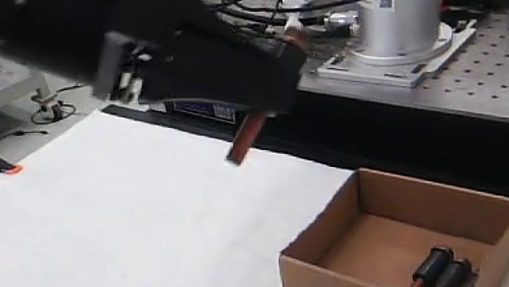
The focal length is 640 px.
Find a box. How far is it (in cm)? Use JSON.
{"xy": [393, 239], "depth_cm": 58.2}
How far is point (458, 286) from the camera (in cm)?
50.6
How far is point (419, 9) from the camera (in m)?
0.723
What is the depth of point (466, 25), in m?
0.802
